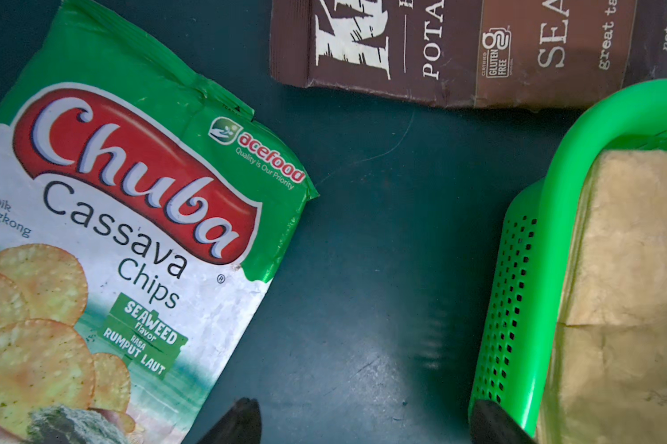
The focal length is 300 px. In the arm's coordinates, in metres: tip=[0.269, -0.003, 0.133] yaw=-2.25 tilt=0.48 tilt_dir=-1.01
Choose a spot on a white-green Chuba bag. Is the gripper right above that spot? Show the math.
White-green Chuba bag: at (106, 249)
Going straight down, the gripper lands at: (338, 320)
Gap right in the picture ≈ -0.140 m
Gap up in the picture ≈ 0.050 m
Picture right, in the arm's axes = (cos(yaw), sin(yaw)) = (cos(-2.25), sin(-2.25)) = (-0.628, -0.778)
Picture up, in the arm's axes = (-sin(yaw), cos(yaw)) = (0.778, -0.628)
Move = gap right × picture right + gap up × picture up = -0.140 × (-0.628, -0.778) + 0.050 × (0.778, -0.628) = (0.127, 0.078) m
New position = tip + move = (0.269, -0.003) + (0.127, 0.078) = (0.396, 0.075) m
Length of the move = √(0.127² + 0.078²) = 0.149 m
Lined up (within 0.02 m)? 0.149 ≥ 0.02, so no
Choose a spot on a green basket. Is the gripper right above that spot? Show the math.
Green basket: at (512, 286)
Going straight down, the gripper lands at: (338, 320)
Gap right in the picture ≈ 0.099 m
Gap up in the picture ≈ 0.027 m
Picture right, in the arm's axes = (cos(yaw), sin(yaw)) = (cos(-2.25), sin(-2.25)) = (-0.628, -0.778)
Picture up, in the arm's axes = (-sin(yaw), cos(yaw)) = (0.778, -0.628)
Move = gap right × picture right + gap up × picture up = 0.099 × (-0.628, -0.778) + 0.027 × (0.778, -0.628) = (-0.041, -0.094) m
New position = tip + move = (0.269, -0.003) + (-0.041, -0.094) = (0.228, -0.097) m
Length of the move = √((-0.041)² + (-0.094)²) = 0.103 m
Lined up (within 0.02 m)? 0.103 ≥ 0.02, so no
